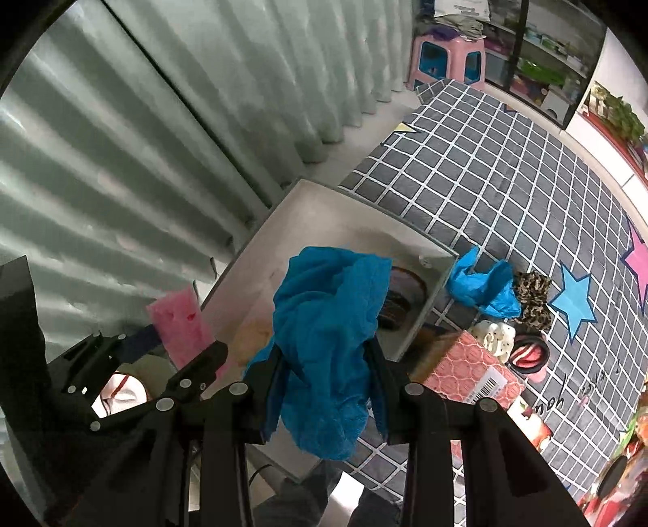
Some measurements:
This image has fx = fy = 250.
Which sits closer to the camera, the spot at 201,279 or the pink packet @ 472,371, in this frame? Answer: the pink packet @ 472,371
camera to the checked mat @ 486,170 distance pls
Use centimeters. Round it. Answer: 34 centimetres
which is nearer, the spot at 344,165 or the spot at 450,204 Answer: the spot at 450,204
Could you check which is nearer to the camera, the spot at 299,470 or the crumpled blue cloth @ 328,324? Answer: the crumpled blue cloth @ 328,324
